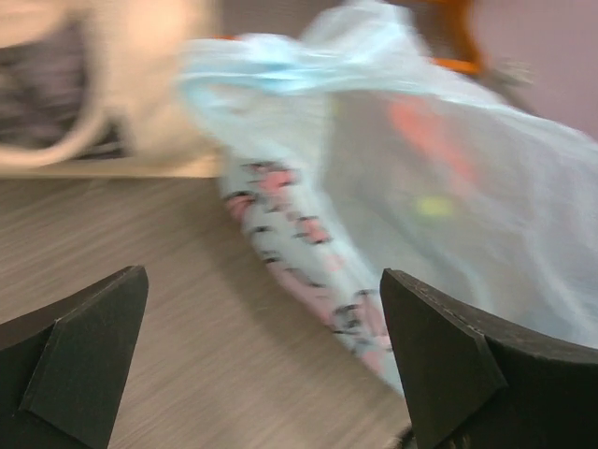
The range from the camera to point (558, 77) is 696 millimetres.
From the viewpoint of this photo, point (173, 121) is 361 millimetres away.
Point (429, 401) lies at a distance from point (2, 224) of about 399 millimetres.
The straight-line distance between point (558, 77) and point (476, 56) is 157 millimetres.
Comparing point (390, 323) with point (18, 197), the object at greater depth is point (18, 197).
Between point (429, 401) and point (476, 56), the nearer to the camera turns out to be point (429, 401).
